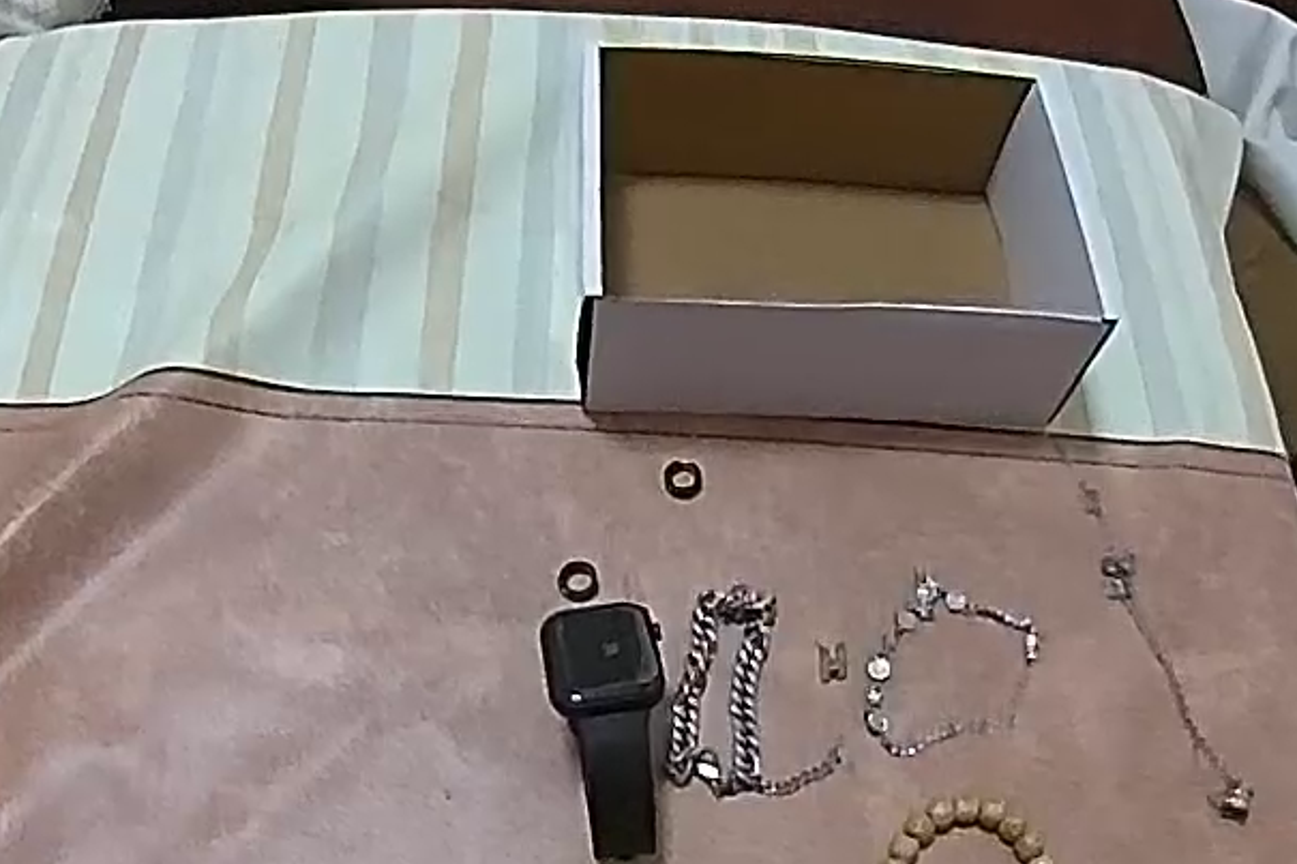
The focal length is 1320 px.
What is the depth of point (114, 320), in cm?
49.0
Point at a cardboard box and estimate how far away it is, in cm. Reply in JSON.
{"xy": [813, 241], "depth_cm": 50.6}
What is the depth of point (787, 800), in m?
0.41
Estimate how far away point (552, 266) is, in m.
0.50
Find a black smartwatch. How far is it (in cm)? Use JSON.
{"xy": [599, 646], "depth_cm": 38.7}
